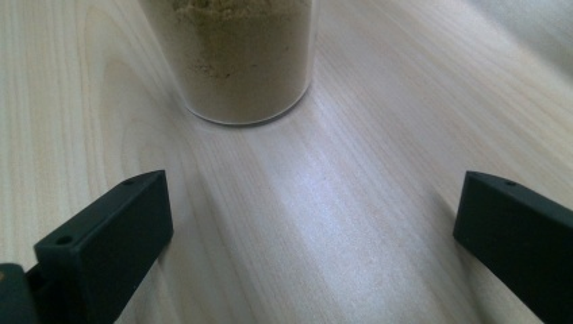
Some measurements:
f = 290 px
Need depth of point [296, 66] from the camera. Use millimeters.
134 mm
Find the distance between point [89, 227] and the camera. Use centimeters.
6.1 cm
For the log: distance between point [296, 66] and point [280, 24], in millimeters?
27 mm
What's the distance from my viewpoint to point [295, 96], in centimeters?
14.9 cm
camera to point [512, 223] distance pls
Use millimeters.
73 mm
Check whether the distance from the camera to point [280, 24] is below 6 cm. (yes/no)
no
